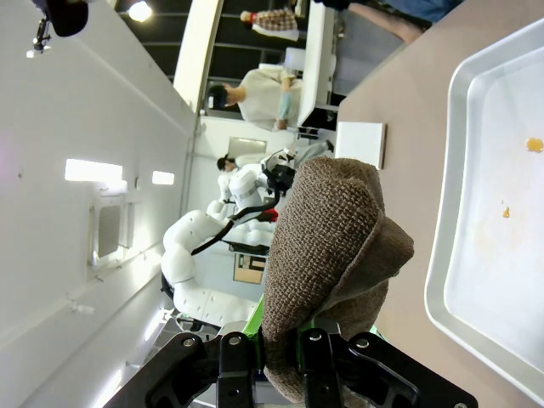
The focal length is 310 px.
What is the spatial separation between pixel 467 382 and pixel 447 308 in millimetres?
108

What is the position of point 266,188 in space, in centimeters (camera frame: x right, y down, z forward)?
(-2.0, -8.1, 114.9)

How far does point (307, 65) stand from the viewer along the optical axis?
6.614 feet

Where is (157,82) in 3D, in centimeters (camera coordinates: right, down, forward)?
(-149.3, -166.5, 364.6)

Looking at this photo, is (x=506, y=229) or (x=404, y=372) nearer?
(x=404, y=372)

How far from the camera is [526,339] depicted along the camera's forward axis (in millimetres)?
213

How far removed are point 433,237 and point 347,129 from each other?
36.4 cm

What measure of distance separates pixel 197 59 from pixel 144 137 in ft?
9.246

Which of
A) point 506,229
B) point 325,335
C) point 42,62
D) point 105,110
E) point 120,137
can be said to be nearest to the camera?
point 325,335

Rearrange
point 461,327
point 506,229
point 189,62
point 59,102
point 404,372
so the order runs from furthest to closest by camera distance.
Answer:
1. point 189,62
2. point 59,102
3. point 461,327
4. point 506,229
5. point 404,372

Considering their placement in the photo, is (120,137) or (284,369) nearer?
(284,369)

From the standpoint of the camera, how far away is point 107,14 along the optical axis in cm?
203.8

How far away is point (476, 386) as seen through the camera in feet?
0.872

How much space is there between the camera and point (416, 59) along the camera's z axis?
51.6 centimetres

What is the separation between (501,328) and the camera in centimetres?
25.4

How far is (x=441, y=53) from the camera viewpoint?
1.389 ft

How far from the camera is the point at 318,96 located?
171.2 cm

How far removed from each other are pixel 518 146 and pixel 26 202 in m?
2.294

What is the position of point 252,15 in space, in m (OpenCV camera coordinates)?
(-0.316, -3.077, 4.249)

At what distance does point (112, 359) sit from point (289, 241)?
3813mm

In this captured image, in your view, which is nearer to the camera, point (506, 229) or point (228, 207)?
point (506, 229)

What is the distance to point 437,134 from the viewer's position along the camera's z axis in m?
0.446

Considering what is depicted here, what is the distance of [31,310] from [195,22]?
590.2 cm
